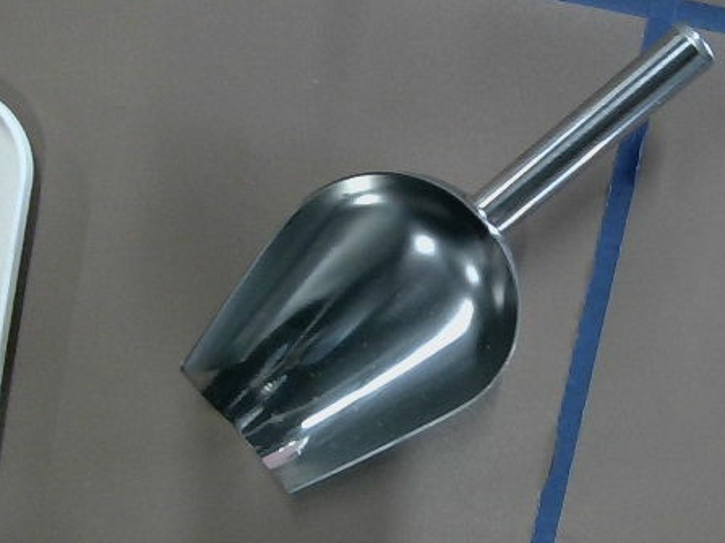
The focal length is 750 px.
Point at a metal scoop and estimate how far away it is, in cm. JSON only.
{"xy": [368, 323], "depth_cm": 28.8}
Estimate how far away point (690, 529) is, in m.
0.320
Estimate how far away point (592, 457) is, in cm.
31.9
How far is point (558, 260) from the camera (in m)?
0.311
